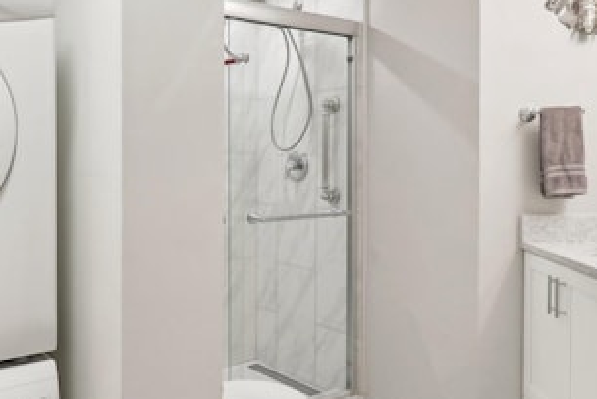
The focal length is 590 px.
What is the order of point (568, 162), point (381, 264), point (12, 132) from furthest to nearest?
point (381, 264) → point (568, 162) → point (12, 132)

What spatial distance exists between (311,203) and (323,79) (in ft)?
2.15

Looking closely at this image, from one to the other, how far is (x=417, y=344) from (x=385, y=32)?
1534 millimetres

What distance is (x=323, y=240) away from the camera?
3.25m

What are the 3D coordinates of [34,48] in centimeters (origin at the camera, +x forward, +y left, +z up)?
(116, 56, 32)

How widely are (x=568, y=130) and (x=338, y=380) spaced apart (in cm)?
165

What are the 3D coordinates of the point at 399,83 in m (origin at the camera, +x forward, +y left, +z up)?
(3.02, -0.47, 0.57)

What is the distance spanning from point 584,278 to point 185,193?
1.60m

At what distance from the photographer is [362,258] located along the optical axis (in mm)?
3207

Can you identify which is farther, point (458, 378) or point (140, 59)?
point (458, 378)

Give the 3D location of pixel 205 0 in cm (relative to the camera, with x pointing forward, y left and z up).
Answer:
(126, 21, 43)

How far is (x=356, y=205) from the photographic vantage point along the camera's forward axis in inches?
126

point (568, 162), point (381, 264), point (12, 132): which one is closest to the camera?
point (12, 132)

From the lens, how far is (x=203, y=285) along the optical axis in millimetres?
1291

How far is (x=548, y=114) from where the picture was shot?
263cm

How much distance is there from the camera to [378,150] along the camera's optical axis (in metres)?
3.13

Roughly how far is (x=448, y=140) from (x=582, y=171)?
522mm

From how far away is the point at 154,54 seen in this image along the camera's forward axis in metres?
1.18

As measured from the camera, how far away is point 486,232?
109 inches

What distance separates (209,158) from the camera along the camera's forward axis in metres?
1.30

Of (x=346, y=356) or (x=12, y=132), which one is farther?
(x=346, y=356)

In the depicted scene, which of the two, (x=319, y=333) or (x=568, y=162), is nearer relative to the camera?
(x=568, y=162)

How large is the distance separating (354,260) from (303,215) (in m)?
0.36
